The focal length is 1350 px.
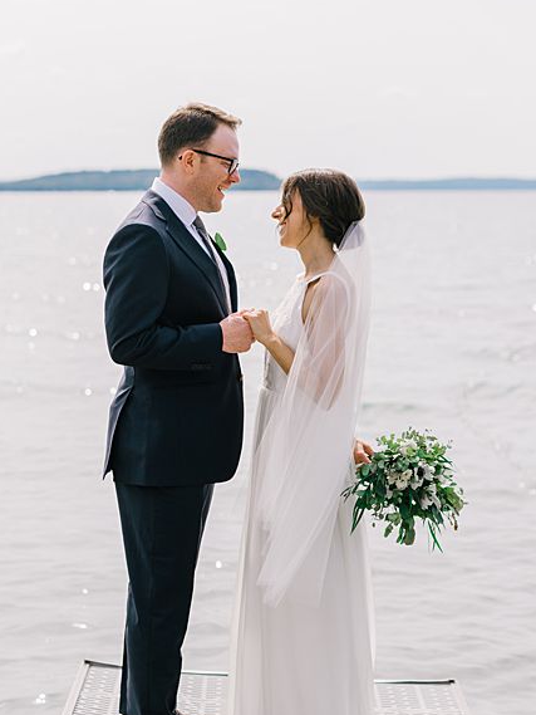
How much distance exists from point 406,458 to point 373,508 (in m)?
0.18

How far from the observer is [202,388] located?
4.14m

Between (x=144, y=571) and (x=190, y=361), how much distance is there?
0.68 metres

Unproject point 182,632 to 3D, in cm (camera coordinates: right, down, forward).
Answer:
(-27, 87, 424)

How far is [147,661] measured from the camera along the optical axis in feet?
13.8

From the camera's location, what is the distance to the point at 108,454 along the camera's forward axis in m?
4.16

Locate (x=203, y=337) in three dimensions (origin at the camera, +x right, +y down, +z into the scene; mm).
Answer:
(-190, -60, 4007)

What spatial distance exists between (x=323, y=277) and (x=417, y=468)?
25.8 inches

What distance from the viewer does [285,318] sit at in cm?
418

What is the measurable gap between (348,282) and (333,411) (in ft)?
1.32

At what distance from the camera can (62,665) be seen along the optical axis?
616 cm

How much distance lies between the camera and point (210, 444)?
13.6 ft

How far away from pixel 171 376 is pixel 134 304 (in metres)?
0.27

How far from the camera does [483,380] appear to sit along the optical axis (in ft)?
58.5

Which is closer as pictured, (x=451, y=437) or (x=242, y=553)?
(x=242, y=553)

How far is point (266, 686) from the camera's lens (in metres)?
4.21

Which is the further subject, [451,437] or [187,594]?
[451,437]

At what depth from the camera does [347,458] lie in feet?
13.7

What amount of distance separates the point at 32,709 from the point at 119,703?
1.09 meters

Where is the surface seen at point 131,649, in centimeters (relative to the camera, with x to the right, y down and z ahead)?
(-43, 92, 424)
